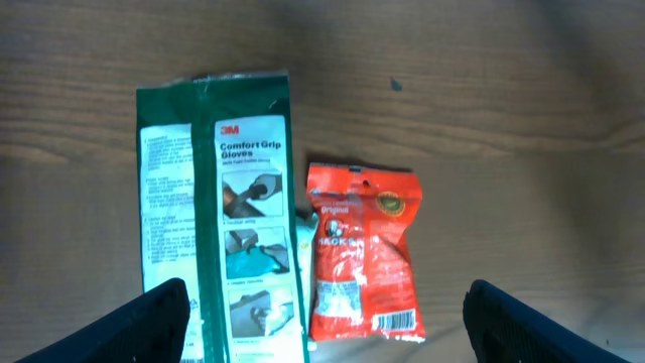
Turn the picture upside down. Is the red snack packet @ (366, 200) now to the left or right of the green packet @ (214, 119)? Answer in JSON.
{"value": "left"}

Which side of the red snack packet @ (366, 200), left or right from the camera's view, is nearer to the green packet @ (214, 119) for a hand to reach in? Answer in JSON.
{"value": "left"}

